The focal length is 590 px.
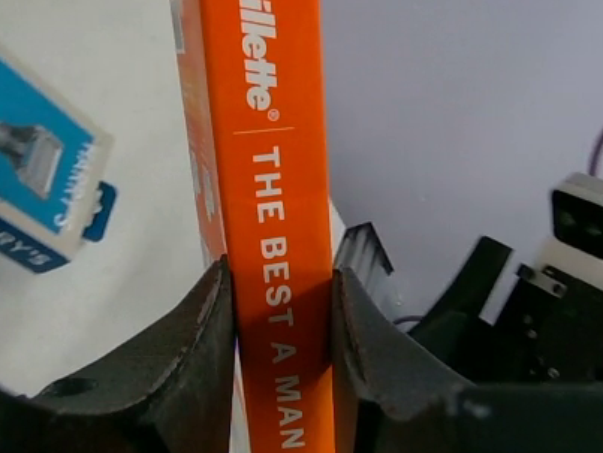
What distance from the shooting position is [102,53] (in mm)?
510

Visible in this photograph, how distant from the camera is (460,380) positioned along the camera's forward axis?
0.253 ft

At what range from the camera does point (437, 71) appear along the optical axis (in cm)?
77.3

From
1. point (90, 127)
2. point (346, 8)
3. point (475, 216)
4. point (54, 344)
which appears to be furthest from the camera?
point (475, 216)

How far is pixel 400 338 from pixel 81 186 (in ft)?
1.16

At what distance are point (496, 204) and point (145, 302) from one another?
0.56 m

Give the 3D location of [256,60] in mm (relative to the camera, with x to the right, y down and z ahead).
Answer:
(-9, -33, 117)

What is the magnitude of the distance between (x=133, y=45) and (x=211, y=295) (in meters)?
0.49

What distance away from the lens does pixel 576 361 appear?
31.7cm

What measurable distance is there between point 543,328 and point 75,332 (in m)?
0.30

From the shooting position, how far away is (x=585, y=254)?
1.116ft

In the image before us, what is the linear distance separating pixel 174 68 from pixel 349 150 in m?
0.34

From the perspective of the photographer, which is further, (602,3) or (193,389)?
(602,3)

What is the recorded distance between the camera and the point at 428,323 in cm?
35.0

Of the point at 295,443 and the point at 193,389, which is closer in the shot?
the point at 193,389

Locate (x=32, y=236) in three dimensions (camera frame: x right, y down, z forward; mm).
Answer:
(-164, 6, 360)

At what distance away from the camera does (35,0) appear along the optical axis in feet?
1.51

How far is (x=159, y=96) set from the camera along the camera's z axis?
56.3cm

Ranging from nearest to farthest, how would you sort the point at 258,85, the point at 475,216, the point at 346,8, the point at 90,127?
1. the point at 258,85
2. the point at 90,127
3. the point at 346,8
4. the point at 475,216

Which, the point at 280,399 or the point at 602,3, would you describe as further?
the point at 602,3

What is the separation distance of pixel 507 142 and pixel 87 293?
0.59 meters

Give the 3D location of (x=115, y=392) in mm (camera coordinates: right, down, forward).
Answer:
(-22, 20, 72)

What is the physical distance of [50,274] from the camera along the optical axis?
15.85 inches
